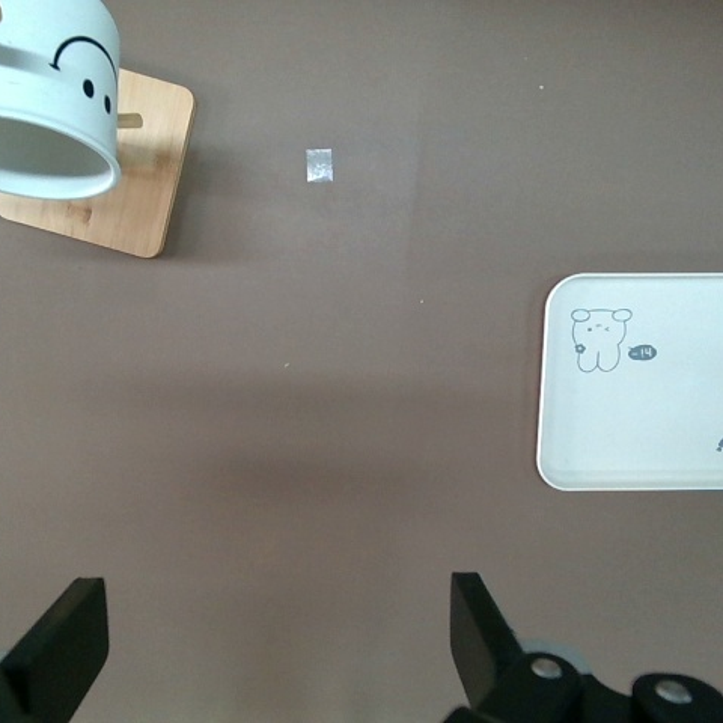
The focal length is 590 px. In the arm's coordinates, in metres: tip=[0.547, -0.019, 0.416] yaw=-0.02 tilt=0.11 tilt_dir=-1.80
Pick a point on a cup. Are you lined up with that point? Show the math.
Cup: pixel (18, 109)
Spot straight below the gripper: (318, 350)
Gap right in the picture ≈ -0.124 m
Gap up in the picture ≈ 0.160 m
Picture right, in the arm's axes = (cos(yaw), sin(yaw)) = (cos(-0.02), sin(-0.02)) = (1.000, -0.020)
Picture up, in the arm's axes = (-sin(yaw), cos(yaw)) = (0.020, 1.000)
Move = gap right × picture right + gap up × picture up = -0.124 × (1.000, -0.020) + 0.160 × (0.020, 1.000) = (-0.121, 0.162) m
Goal = tip + move = (0.547, -0.019) + (-0.121, 0.162) = (0.426, 0.143) m
Length of the move = √((-0.121)² + 0.162²) = 0.202 m
Lined up (within 0.02 m)? 0.202 ≥ 0.02, so no
